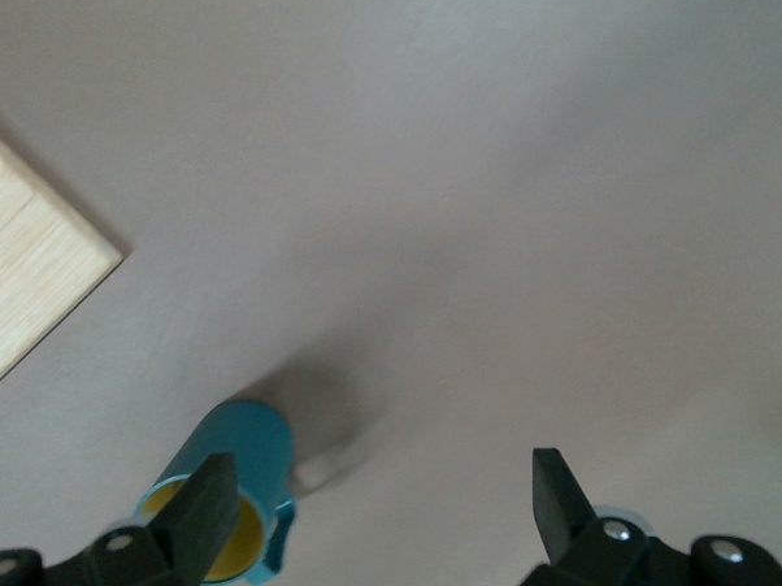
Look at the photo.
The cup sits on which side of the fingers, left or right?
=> left
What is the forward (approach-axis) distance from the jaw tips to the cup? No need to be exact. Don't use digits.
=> seventeen centimetres
